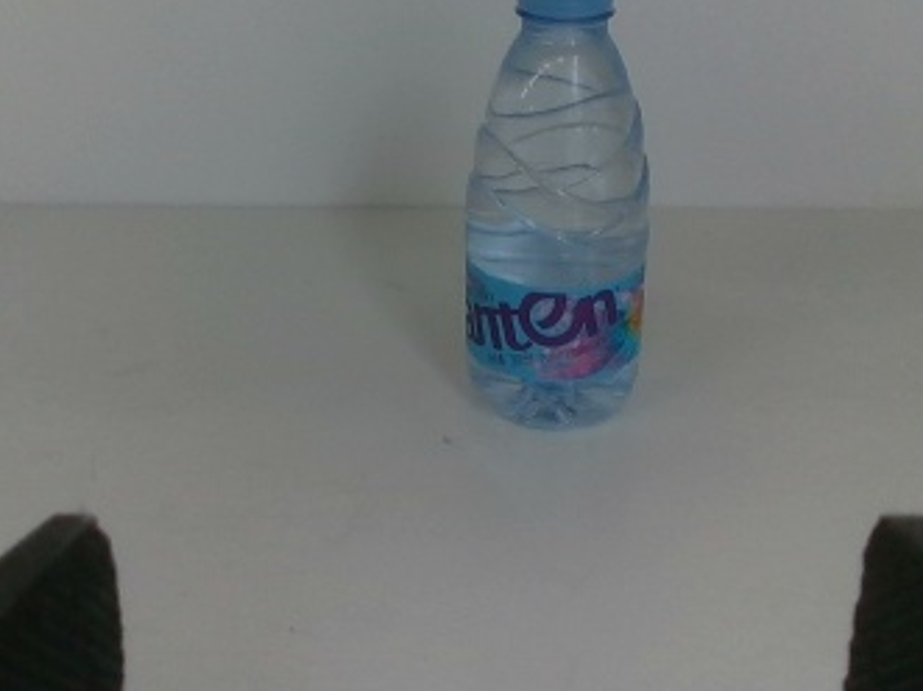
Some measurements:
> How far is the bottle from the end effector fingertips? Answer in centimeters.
I estimate 31.3 cm.
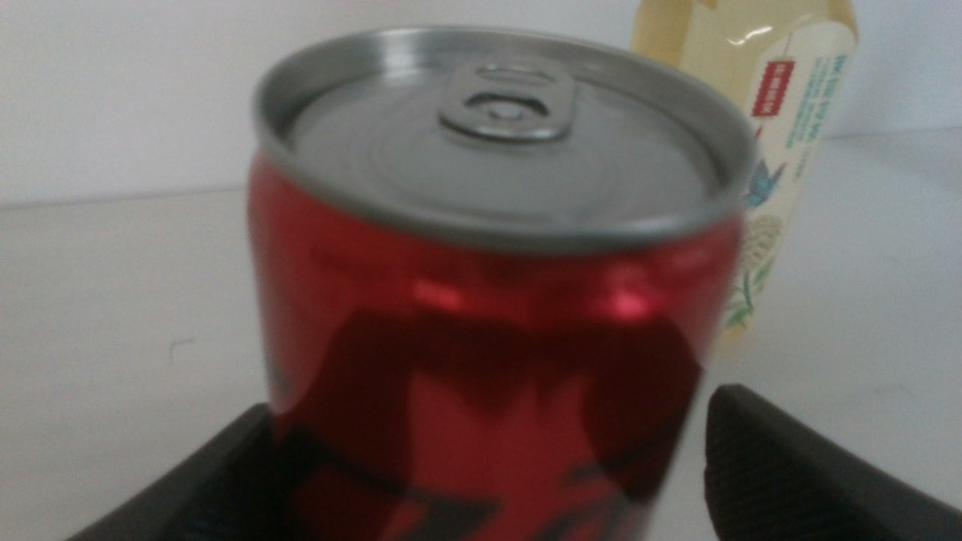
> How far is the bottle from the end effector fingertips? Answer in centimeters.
I estimate 15.5 cm.
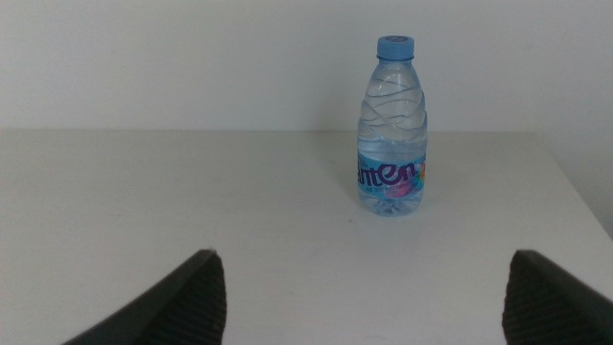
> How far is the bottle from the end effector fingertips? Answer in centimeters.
I estimate 31.3 cm.
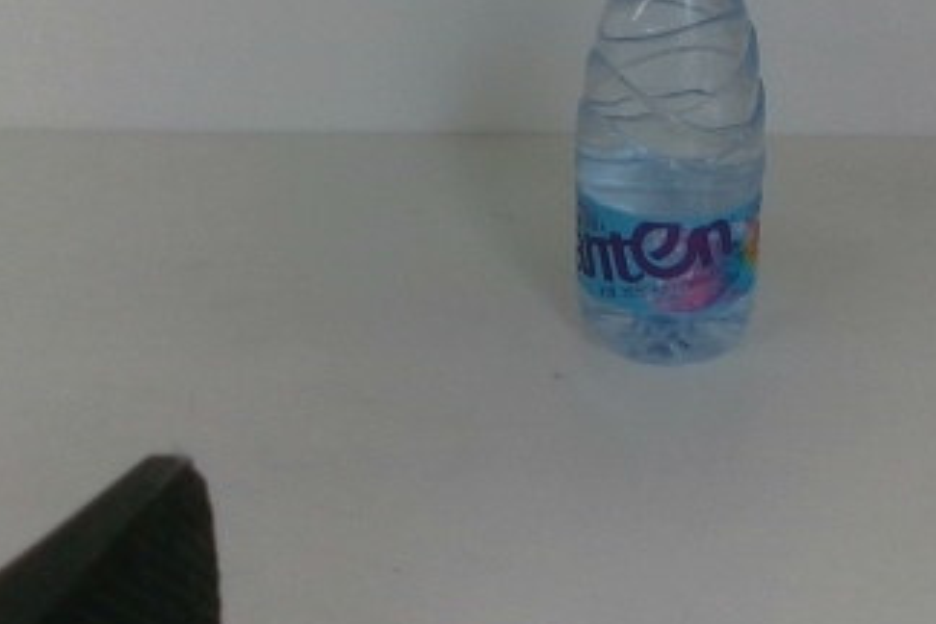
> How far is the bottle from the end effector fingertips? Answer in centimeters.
I estimate 31.3 cm.
